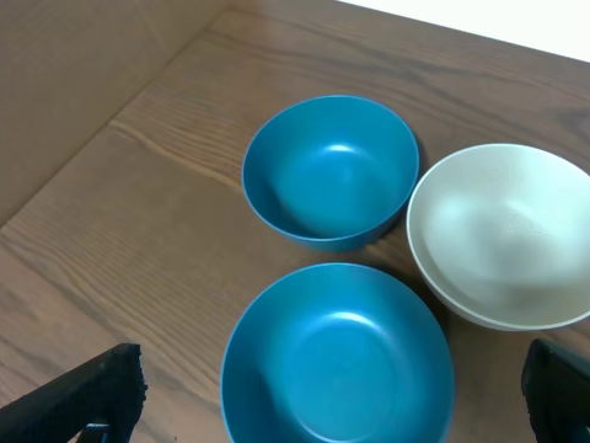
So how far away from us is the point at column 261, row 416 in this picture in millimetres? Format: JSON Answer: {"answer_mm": 315}
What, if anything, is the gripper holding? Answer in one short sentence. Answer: The gripper is not holding anything.
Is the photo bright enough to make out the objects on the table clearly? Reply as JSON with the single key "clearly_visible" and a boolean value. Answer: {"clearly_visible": true}
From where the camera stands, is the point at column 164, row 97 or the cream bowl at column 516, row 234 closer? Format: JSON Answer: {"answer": "cream bowl at column 516, row 234"}
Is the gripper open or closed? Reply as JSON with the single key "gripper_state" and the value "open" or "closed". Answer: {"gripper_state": "open"}
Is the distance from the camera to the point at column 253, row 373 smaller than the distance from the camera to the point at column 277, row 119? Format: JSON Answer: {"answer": true}
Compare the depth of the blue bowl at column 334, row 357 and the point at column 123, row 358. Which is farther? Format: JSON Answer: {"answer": "blue bowl at column 334, row 357"}
